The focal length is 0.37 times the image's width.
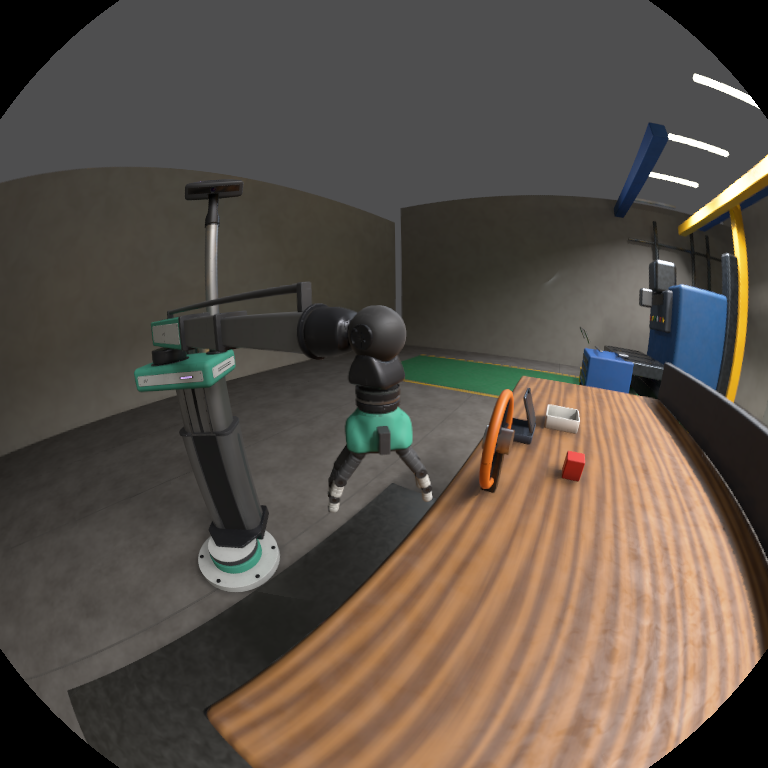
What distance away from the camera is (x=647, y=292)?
9.530ft

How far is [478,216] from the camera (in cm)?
608.5

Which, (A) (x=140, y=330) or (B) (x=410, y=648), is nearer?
(B) (x=410, y=648)

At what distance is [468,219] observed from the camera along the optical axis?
246.36 inches

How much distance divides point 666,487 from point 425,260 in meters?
7.791

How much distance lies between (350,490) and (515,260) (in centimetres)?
651.7

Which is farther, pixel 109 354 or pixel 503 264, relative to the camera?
pixel 503 264

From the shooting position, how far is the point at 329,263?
633.1 centimetres

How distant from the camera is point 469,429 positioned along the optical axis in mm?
2800

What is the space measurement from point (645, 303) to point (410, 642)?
5.214 metres

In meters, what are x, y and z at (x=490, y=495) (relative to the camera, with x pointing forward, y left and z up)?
(0.575, -0.243, -0.254)

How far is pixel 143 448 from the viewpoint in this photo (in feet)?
7.156

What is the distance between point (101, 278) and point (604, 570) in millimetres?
5393

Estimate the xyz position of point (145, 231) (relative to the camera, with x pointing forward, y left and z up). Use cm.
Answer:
(282.6, 376.7, 240.9)

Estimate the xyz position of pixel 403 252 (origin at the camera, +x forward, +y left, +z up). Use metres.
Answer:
(7.588, -0.570, 3.841)

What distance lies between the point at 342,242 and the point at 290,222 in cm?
168.8

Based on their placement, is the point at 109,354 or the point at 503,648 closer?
the point at 503,648

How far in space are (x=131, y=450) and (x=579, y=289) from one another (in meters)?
8.430

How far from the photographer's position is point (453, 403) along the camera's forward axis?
3542mm

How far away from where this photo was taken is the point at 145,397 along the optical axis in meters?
3.409

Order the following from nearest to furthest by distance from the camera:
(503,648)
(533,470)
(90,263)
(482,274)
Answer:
(503,648), (533,470), (90,263), (482,274)

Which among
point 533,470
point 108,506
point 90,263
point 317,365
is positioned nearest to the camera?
point 533,470

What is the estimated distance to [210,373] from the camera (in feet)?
2.641
